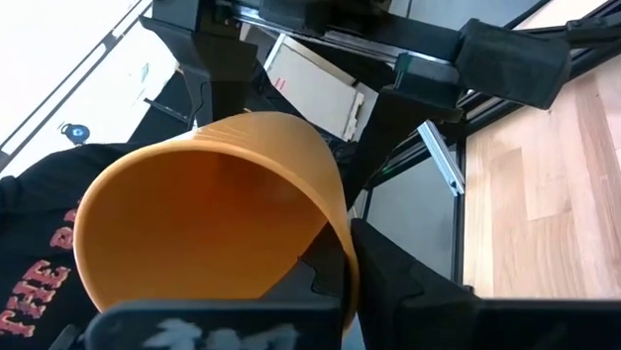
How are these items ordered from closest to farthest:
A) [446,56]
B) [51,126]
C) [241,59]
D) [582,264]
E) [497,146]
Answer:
[446,56] < [241,59] < [582,264] < [497,146] < [51,126]

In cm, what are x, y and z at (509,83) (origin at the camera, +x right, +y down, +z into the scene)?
(6.2, -2.9, 9.9)

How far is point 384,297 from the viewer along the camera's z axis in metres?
0.07

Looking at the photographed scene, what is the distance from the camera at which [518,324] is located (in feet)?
0.11

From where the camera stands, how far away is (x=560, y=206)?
34.2cm

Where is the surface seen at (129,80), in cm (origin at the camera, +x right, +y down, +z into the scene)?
(-153.2, -79.5, 270.3)

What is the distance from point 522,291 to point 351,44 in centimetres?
34.4

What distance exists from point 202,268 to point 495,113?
49.4 cm

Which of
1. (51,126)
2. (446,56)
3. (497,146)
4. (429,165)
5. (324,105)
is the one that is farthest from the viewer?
(324,105)

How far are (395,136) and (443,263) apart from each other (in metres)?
0.39

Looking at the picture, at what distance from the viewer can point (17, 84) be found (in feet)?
7.56

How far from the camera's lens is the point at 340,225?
0.08 m

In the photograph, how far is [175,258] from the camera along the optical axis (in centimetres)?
12.7

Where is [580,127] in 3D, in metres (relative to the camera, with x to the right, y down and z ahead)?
(0.311, -0.055, 0.361)

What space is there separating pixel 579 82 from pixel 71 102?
10.004 feet

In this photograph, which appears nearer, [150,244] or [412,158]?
[150,244]

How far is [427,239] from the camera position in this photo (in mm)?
514

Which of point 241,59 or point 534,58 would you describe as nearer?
point 534,58

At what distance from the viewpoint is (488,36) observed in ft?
0.32

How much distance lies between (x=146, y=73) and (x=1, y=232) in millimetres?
2541

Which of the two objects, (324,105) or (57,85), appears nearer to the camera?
(57,85)

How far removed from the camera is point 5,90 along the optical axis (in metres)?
2.27
